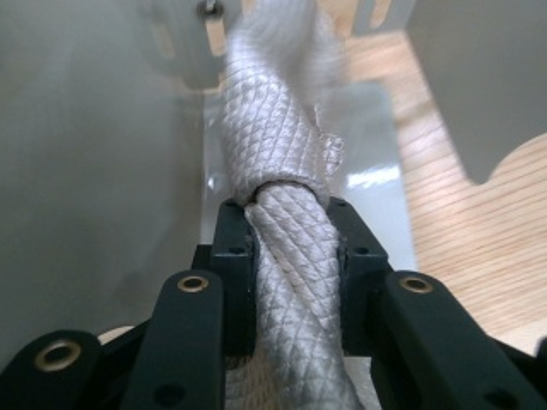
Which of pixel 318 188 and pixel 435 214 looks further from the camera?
pixel 435 214

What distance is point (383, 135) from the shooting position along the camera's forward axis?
0.548 feet

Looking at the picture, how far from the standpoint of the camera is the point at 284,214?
88 millimetres

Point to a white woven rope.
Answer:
[286,171]

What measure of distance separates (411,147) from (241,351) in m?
0.12

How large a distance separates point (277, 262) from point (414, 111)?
0.12 meters

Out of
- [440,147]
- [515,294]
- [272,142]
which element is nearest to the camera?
[272,142]

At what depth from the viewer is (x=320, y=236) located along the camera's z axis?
3.37 inches

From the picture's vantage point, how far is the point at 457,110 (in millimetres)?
171

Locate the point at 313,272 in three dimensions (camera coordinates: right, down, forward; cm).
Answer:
(0.9, 1.5, 8.1)

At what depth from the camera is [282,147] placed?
3.76 inches

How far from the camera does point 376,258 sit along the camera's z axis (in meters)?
0.08

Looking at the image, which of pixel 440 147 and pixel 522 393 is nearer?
pixel 522 393

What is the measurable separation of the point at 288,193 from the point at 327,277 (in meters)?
0.02

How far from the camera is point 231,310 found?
78 mm

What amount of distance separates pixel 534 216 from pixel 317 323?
0.13 metres

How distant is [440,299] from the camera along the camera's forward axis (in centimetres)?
7.0

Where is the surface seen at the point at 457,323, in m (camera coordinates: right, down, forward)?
(0.030, 0.020, 0.064)
